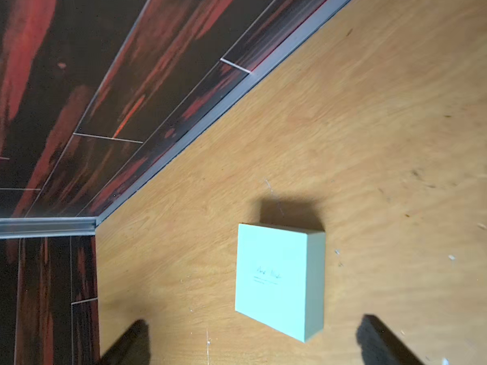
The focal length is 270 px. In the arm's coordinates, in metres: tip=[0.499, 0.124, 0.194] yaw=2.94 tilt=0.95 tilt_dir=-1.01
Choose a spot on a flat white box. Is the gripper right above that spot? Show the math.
Flat white box: pixel (279, 281)
Going straight down, the gripper lands at: (406, 274)
Offset right in the picture ~ -0.102 m
Offset up in the picture ~ -0.015 m
Picture right, in the arm's axes = (cos(yaw), sin(yaw)) = (cos(2.94), sin(2.94)) = (-0.980, 0.200)
Picture up, in the arm's axes = (-sin(yaw), cos(yaw)) = (-0.200, -0.980)
Move = offset right * picture right + offset up * picture up = -0.102 * (-0.980, 0.200) + (-0.015) * (-0.200, -0.980) = (0.103, -0.006) m
New position = tip + move = (0.499, 0.124) + (0.103, -0.006) = (0.602, 0.118) m
Length of the move = sqrt(0.103**2 + (-0.006)**2) = 0.103 m
Lined up (within 0.02 m)? 0.103 >= 0.02, so no
